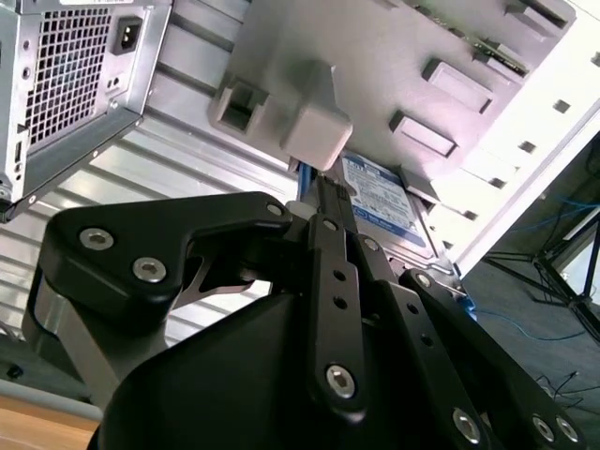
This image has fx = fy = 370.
If you measured straight from the disk @ column 389, row 201 to the grey post @ column 313, row 122 with a ruler, what would you get? Tell me briefly.
Straight line: 11.5 cm.
How far does the grey post @ column 313, row 122 lie from the point of view of this shot? Tell me briefly.
17.6 cm from the camera.
Depth check: which is nearer the camera, the spot at column 490, row 175 or the disk @ column 389, row 201? Tell me briefly.
The disk @ column 389, row 201 is the nearer one.
Please report the distance between the lens and the spot at column 516, row 367. Tell me briefly.
It's 9.5 cm away.
Depth comparison between the spot at column 90, row 42 and the spot at column 131, row 147: which is farther? Tell me briefly.
The spot at column 131, row 147 is the farther one.
Out of the spot at column 210, row 108 and the spot at column 576, row 301, which one is the farther away? Tell me briefly.
Probably the spot at column 576, row 301.
Say how far the spot at column 131, row 147 is from the spot at column 128, row 215. Tell me briefly.
About 29.1 cm apart.
